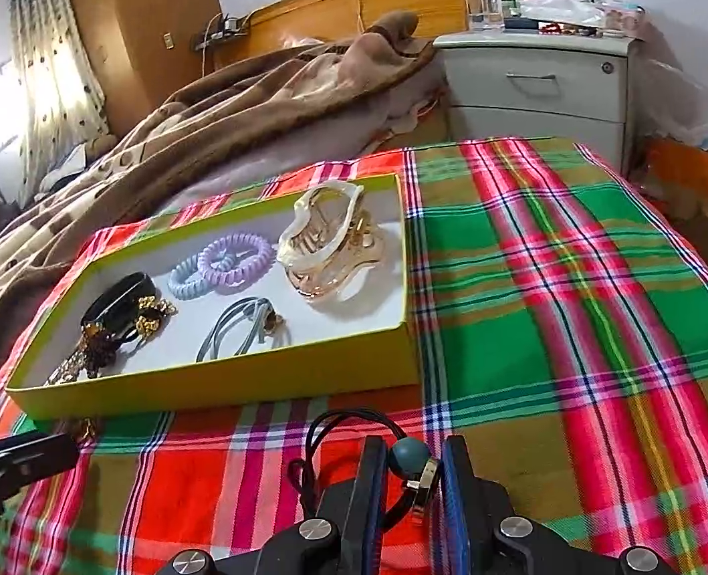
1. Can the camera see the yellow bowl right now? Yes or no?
no
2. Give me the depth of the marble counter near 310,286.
I don't see any marble counter in this image.
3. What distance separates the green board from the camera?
This photo doesn't show any green board.
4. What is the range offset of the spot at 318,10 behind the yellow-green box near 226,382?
115.5 cm
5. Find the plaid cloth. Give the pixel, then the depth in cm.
581,312, 17.0 cm
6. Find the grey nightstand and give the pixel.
541,85
